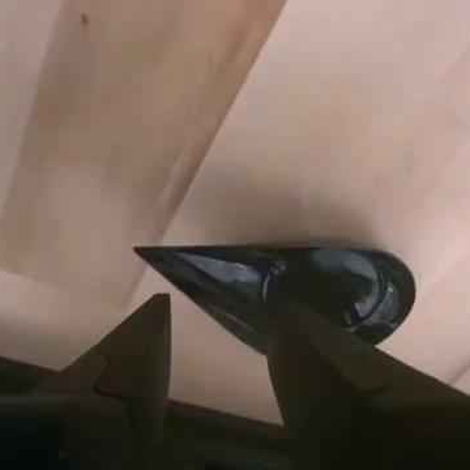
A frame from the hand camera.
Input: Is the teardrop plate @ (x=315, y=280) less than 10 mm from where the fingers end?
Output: No
